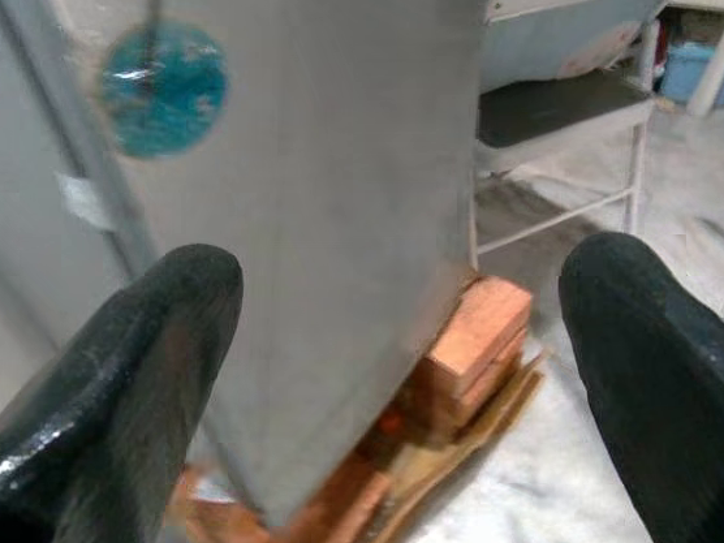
ok so the spot at pixel <24, 68> and the spot at pixel <184, 417>, which one is further away from the camera in this shot Answer: spot at pixel <24, 68>
Range to the spot at pixel <215, 137>? Answer in inches. Roughly is fine. Number only. Answer: 12
What distance is the spot at pixel <414, 354> from the camera at? Answer in inches. Roughly is fine. Number only. Answer: 29
Next: the spot at pixel <330, 198> or the spot at pixel <42, 11>, which is closer to the camera? Answer: spot at pixel <42, 11>
does the camera sit more than 75 inches from the spot at pixel <598, 117> Answer: no
How far do you reckon the spot at pixel <330, 198> is from the spot at pixel <215, 137>? Answer in inches. Roughly is fine. Number only. Answer: 5
